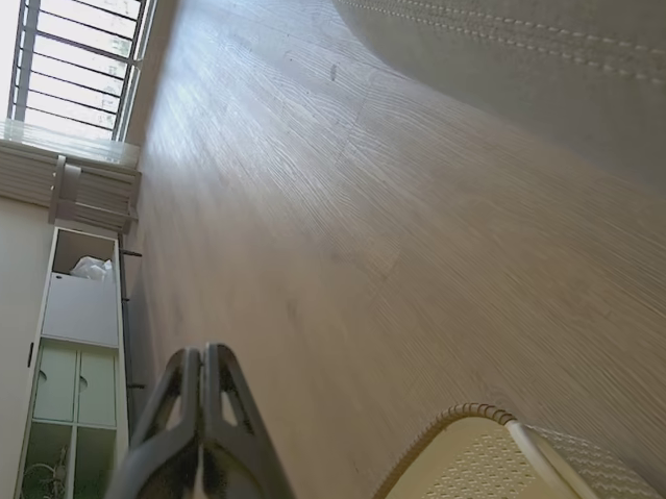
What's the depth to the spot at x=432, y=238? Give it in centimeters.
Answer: 77.8 centimeters.
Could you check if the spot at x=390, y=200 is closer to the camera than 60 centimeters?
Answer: No.
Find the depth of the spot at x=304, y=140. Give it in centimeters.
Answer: 119.7 centimeters.
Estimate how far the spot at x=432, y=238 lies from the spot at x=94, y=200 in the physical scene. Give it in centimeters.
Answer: 283.4 centimeters.
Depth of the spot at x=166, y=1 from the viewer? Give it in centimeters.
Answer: 310.9 centimeters.
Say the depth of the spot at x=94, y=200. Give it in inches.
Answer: 121.2 inches.
